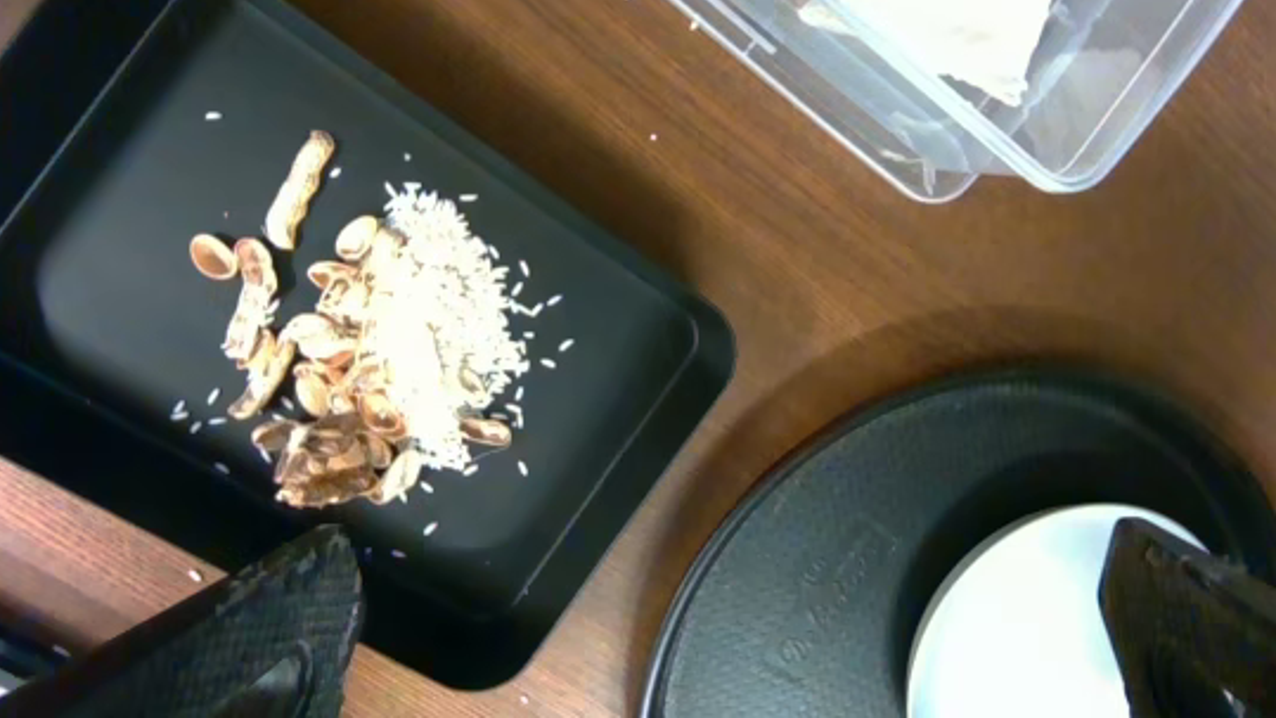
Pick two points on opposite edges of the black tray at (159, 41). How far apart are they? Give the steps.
True size ≈ 18.8 cm
Edge pixels: (146, 527), (439, 114)
Size in pixels = √((439 - 146)² + (527 - 114)²) = 506 px
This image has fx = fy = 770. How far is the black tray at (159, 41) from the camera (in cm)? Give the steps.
Distance from the camera = focal length · true size / size in pixels = 770 · 18.8 / 506 = 28.6 cm
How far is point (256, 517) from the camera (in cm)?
31.3
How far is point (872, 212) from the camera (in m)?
0.361
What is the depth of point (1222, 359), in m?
0.410
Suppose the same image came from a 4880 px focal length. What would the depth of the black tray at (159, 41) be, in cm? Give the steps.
Distance from the camera = focal length · true size / size in pixels = 4880 · 18.8 / 506 = 181.3 cm
